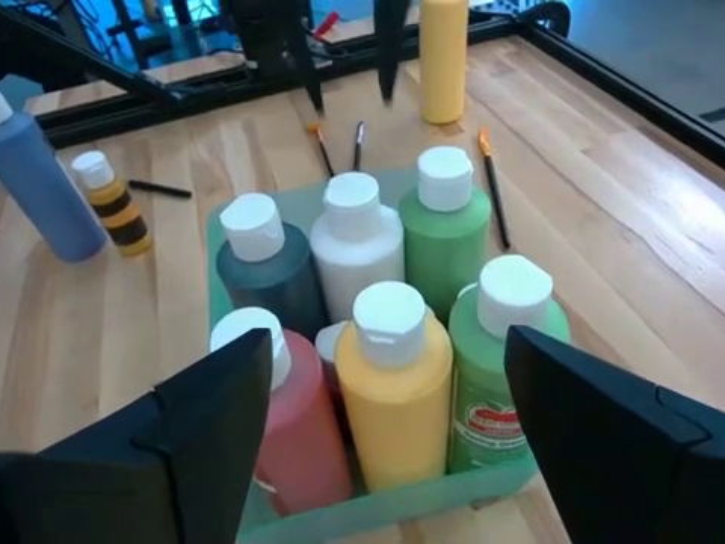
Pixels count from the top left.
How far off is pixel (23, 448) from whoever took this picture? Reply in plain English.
The z-distance from the camera to pixel (23, 448) is 34.0 centimeters.
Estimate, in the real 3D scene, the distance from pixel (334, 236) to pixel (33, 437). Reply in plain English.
The 3D distance between pixel (334, 236) and pixel (33, 437) comes to 27.5 centimeters.
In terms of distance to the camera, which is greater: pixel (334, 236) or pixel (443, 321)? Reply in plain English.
Seen from the camera, of pixel (334, 236) and pixel (443, 321) the further one is pixel (443, 321).
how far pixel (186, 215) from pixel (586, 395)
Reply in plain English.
Pixel (586, 395) lies at a distance from pixel (186, 215) of about 48.2 centimeters.
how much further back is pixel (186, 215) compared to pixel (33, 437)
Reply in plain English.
The difference in camera distance, pixel (186, 215) minus pixel (33, 437), is 15.8 centimeters.
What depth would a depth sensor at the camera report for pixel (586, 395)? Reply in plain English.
Relative to the camera, pixel (586, 395) sits at a depth of 7.9 centimeters.
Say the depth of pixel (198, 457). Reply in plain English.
From the lens, pixel (198, 457) is about 6.5 centimeters away.
